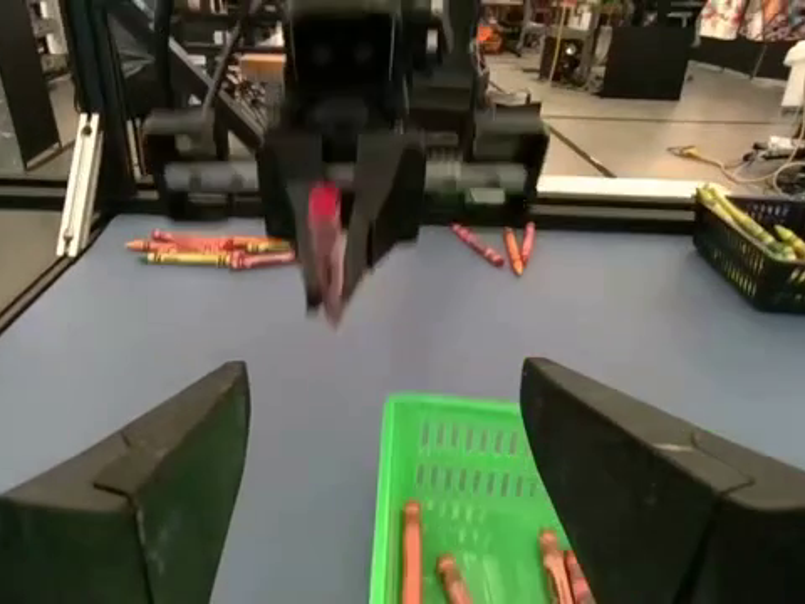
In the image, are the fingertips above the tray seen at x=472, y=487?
yes
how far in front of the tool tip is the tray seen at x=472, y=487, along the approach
0.127 m
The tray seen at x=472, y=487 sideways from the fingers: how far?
0.059 m to the right
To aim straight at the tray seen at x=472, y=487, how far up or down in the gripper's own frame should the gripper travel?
0.128 m down
